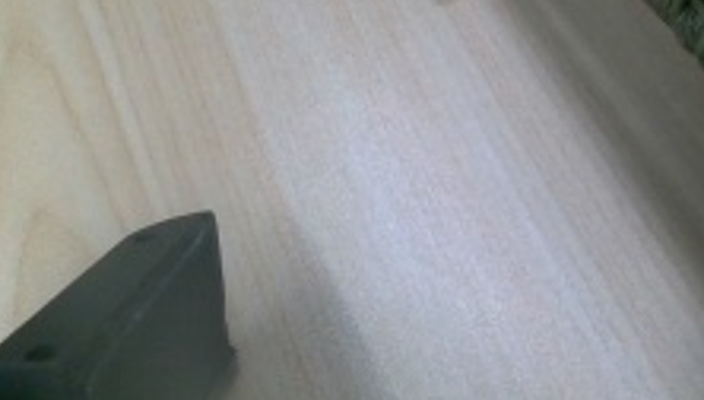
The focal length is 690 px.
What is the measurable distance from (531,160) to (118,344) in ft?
0.237

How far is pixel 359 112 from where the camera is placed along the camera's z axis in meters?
0.123

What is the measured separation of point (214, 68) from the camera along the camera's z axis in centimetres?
13.2

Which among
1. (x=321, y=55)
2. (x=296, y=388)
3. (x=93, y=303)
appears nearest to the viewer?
(x=93, y=303)

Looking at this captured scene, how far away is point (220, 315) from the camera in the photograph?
0.103m

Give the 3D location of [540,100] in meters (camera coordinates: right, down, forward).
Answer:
(0.034, -0.018, 0.119)

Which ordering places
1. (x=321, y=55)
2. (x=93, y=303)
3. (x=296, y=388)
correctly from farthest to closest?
(x=321, y=55) → (x=296, y=388) → (x=93, y=303)

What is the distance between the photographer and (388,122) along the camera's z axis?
0.398ft

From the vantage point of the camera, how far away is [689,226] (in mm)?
104

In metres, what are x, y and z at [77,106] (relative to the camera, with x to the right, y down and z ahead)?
(-0.049, -0.017, 0.131)

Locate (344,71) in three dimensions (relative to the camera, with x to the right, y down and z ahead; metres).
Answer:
(-0.001, -0.024, 0.128)

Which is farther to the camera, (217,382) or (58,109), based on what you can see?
(58,109)

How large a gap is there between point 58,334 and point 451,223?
0.061m

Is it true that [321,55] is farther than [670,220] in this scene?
Yes

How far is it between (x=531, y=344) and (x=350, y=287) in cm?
2.9

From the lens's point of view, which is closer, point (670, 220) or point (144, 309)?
point (144, 309)

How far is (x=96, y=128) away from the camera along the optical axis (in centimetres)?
12.8

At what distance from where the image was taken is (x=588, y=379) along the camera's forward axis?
9.5 cm

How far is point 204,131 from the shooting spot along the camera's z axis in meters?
0.125

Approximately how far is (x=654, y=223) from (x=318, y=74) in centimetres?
6.5

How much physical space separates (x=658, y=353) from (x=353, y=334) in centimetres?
4.5

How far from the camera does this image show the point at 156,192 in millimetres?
120

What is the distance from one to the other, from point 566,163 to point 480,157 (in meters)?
0.014
